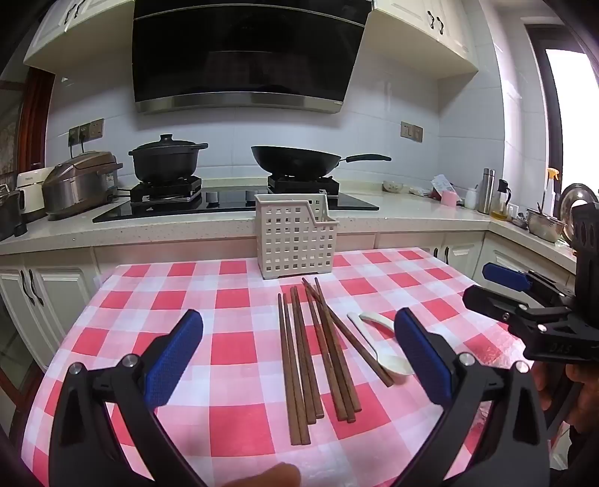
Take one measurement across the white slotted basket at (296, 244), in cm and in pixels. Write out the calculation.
Actual size ≈ 14.4 cm
Edge pixels: (295, 199), (295, 275)
Size in the image = 275 - 199 = 76 px
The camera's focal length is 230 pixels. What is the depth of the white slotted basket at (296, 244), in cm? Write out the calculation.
Distance from the camera = focal length * actual size / size in the image = 230 * 14.4 / 76 = 43.6 cm
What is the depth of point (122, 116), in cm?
71.6
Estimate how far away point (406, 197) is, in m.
0.997
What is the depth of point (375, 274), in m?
0.464
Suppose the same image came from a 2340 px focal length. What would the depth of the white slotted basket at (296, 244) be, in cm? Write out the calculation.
Distance from the camera = focal length * actual size / size in the image = 2340 * 14.4 / 76 = 443.4 cm
